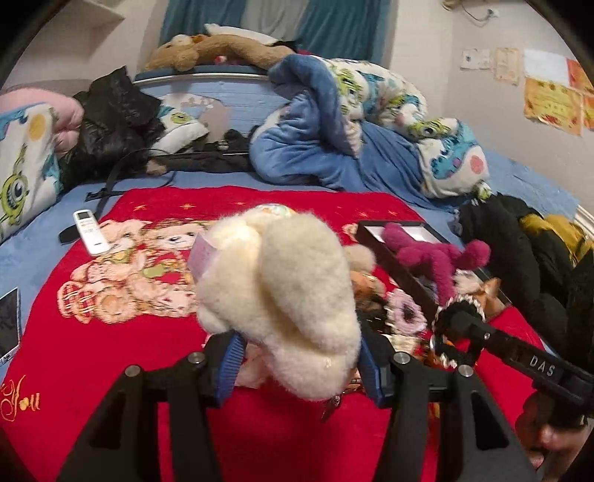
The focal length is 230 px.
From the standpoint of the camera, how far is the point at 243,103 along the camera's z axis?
0.99 m

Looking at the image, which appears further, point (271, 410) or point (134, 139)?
point (134, 139)

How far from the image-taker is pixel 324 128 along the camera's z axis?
28.86 inches

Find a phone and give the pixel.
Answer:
[7, 323]

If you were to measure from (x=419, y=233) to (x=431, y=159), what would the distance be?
504 mm

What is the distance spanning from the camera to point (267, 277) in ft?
0.26

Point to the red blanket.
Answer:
(111, 356)

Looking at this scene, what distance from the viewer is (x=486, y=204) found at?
1.688 ft

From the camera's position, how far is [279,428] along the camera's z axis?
155 millimetres

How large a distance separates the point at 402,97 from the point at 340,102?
0.53 meters

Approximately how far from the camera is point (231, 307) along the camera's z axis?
8.5 centimetres

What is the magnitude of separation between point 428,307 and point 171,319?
13.47 inches

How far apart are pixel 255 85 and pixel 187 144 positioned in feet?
1.54

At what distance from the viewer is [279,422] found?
16.0 cm

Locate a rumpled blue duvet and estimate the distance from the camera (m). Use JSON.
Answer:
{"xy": [334, 148], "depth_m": 0.809}

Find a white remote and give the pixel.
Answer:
(89, 230)

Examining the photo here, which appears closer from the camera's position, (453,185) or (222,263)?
(222,263)

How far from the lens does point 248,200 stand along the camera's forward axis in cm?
57.2

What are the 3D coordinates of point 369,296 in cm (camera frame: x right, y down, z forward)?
(8.9, 5.2, 26.6)

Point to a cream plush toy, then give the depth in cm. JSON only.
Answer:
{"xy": [282, 297], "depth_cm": 7.7}

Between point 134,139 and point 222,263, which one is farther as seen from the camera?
point 134,139

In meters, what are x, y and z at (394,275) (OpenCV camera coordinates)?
(0.164, 0.036, 0.361)
